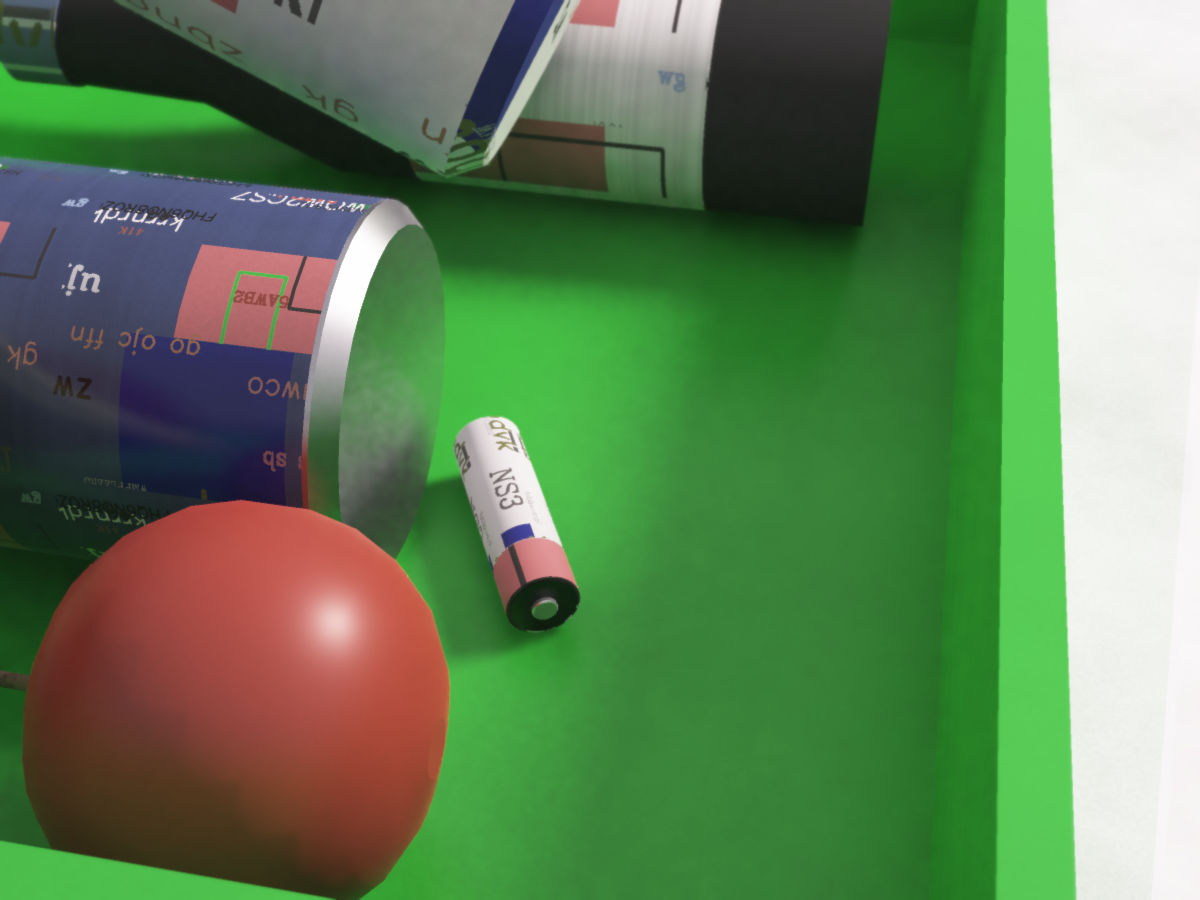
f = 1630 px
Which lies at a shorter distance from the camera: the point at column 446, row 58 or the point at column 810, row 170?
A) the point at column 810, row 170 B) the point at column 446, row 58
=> B) the point at column 446, row 58
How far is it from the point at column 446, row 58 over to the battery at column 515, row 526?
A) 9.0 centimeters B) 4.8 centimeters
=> A) 9.0 centimeters
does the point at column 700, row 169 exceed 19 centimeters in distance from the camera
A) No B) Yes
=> B) Yes
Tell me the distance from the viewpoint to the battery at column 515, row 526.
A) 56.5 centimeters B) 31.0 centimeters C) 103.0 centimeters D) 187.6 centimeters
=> B) 31.0 centimeters
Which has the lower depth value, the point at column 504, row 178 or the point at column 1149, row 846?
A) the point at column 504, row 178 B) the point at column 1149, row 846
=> B) the point at column 1149, row 846
